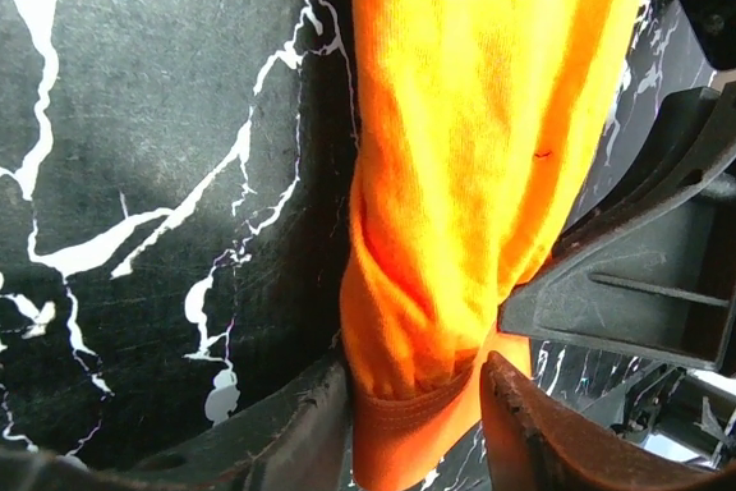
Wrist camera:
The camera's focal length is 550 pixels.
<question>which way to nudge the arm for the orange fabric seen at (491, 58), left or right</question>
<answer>right</answer>
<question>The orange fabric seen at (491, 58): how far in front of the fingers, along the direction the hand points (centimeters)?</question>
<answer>3.1</answer>
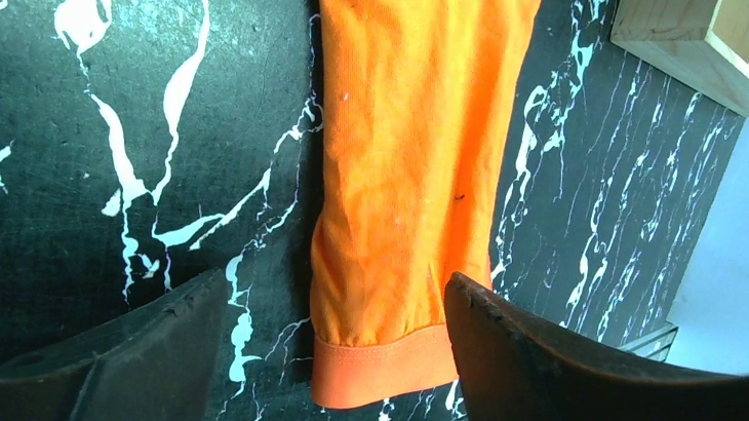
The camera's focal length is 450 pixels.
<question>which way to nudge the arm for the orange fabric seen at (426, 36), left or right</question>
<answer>right</answer>
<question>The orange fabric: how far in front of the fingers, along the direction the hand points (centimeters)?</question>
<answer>6.3</answer>
